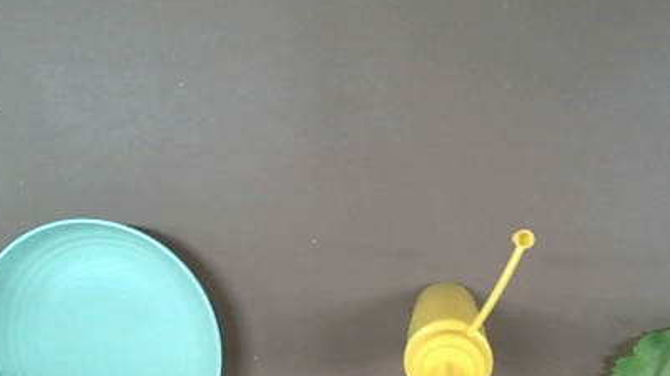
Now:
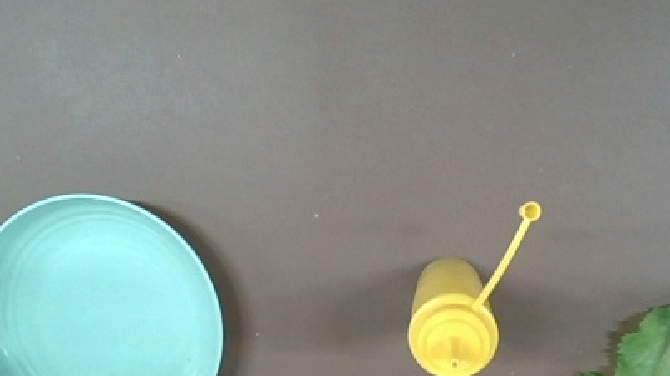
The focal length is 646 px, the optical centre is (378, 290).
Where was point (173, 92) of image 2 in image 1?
[175, 120]
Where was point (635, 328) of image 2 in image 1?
[629, 352]
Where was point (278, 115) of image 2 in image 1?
[277, 143]
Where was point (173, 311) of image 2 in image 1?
[173, 335]
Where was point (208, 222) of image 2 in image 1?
[208, 246]
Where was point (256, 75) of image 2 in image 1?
[256, 104]
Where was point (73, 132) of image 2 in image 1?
[77, 158]
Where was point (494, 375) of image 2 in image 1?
out of view
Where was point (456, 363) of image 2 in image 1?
out of view
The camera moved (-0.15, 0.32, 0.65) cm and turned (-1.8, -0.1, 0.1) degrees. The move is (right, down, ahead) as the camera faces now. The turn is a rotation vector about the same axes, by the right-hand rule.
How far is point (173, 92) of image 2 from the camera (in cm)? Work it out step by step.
In image 1: (175, 120)
Lens distortion: small
Corrected for the turn = (175, 120) rotated by (1.8, 0.1, -0.1) degrees = (174, 99)
Parallax in y = 99 − 92 = 7 px, too small to triangulate
Estimated depth ≈ 46.7 cm
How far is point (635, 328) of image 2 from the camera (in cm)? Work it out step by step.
In image 1: (629, 352)
Lens distortion: small
Corrected for the turn = (629, 352) rotated by (1.8, 0.1, -0.1) degrees = (630, 331)
Parallax in x = 630 − 635 = -5 px, too small to triangulate
Estimated depth ≈ 47.3 cm
